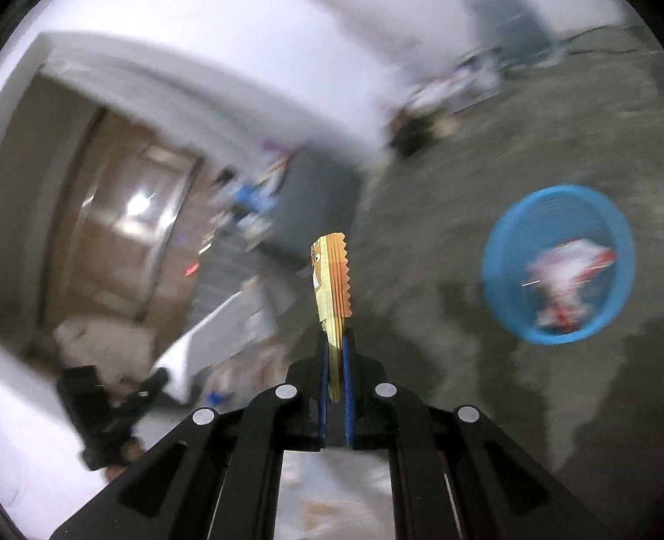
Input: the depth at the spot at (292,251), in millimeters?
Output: Somewhere near 1141 millimeters.
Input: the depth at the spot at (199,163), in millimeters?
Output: Somewhere near 2197 millimeters.
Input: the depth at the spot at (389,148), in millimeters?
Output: Somewhere near 1274 millimeters.
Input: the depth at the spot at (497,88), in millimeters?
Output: Somewhere near 715 millimeters.
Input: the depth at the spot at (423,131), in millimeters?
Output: Somewhere near 1010 millimeters.
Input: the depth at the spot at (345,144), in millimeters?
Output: Somewhere near 1273 millimeters.
